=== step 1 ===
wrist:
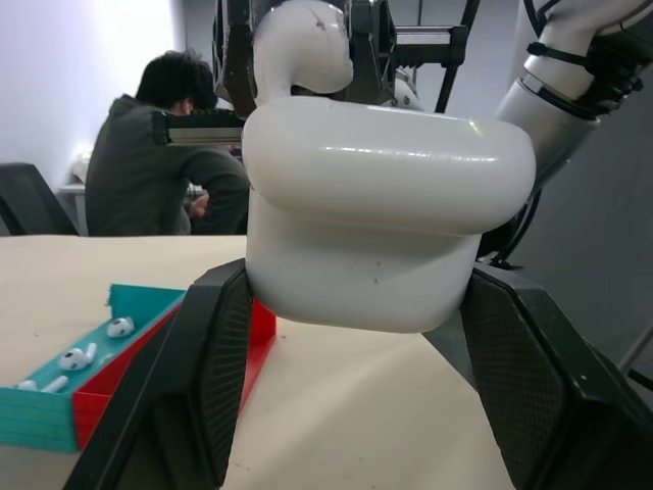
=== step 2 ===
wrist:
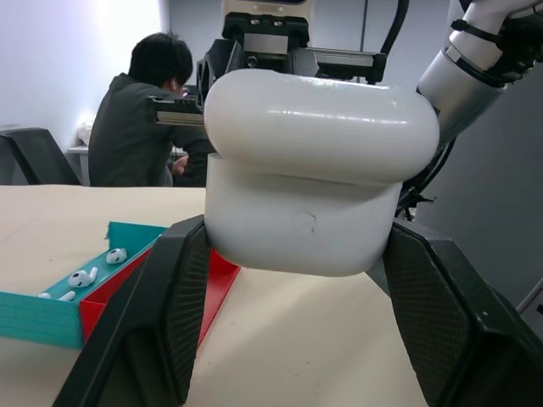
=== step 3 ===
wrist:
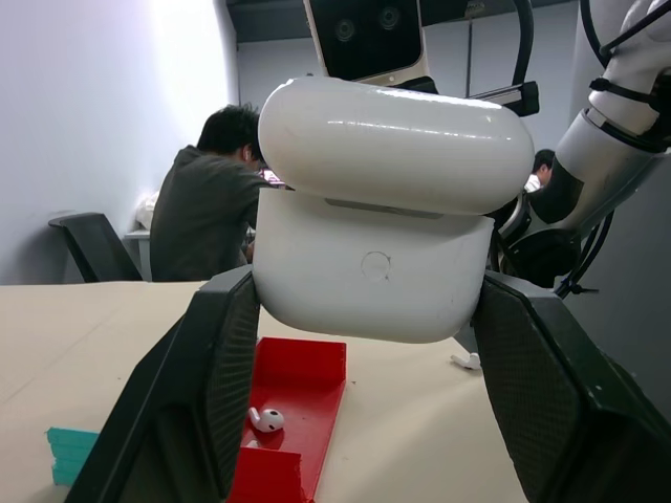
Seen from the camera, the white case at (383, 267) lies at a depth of 9 centimetres.
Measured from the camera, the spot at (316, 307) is 9 centimetres away.
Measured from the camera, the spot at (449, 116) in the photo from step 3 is 8 centimetres away.
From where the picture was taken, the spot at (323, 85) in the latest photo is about 8 centimetres away.
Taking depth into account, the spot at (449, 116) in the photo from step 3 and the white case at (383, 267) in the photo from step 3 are 3 centimetres apart.
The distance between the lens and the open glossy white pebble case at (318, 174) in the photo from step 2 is 7 centimetres.
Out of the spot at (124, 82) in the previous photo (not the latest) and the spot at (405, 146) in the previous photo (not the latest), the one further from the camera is the spot at (124, 82) in the previous photo (not the latest).
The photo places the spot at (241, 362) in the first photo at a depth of 8 centimetres.
